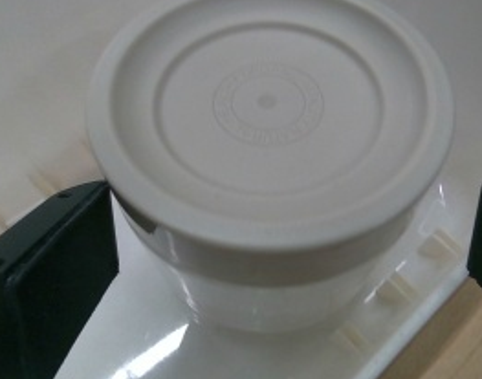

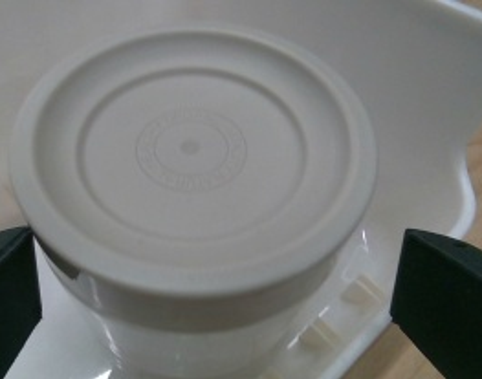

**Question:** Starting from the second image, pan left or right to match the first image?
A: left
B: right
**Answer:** A

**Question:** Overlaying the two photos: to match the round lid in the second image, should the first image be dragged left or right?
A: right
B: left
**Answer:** B

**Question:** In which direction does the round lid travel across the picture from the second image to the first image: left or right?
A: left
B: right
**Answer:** B

